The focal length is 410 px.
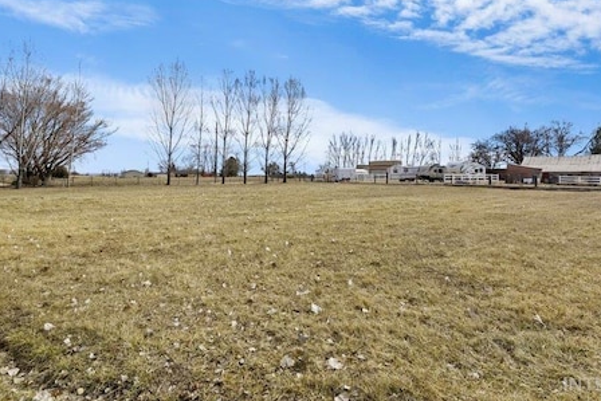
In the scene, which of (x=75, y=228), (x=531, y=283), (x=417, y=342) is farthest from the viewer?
(x=75, y=228)

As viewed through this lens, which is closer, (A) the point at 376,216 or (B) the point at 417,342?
(B) the point at 417,342

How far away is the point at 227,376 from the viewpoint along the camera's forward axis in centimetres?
367

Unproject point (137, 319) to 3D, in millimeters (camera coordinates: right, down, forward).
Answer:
(-1891, 1370, 4817)

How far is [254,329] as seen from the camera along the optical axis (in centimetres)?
460

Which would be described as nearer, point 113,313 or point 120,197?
point 113,313

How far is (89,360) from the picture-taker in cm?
394

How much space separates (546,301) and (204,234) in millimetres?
6739

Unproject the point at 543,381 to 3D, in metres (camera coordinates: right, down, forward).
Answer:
(2.11, 1.56, 3.66)

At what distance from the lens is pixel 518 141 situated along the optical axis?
2757 inches

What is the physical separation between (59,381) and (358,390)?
256cm

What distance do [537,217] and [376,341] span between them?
1024cm

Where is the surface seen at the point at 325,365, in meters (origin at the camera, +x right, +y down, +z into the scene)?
(0.22, 1.50, 3.84)

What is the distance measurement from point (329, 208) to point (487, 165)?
6697 centimetres

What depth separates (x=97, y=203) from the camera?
50.8ft

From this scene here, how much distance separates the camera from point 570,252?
7899 millimetres

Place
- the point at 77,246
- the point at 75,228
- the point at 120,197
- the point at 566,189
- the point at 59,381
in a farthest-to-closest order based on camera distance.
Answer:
the point at 566,189 → the point at 120,197 → the point at 75,228 → the point at 77,246 → the point at 59,381

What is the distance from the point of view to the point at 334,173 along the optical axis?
5617 cm

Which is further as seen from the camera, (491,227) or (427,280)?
(491,227)

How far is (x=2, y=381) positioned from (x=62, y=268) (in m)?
3.41

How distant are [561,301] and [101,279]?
644 cm

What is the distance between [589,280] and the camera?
6.26 metres

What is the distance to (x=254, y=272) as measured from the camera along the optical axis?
21.5 feet
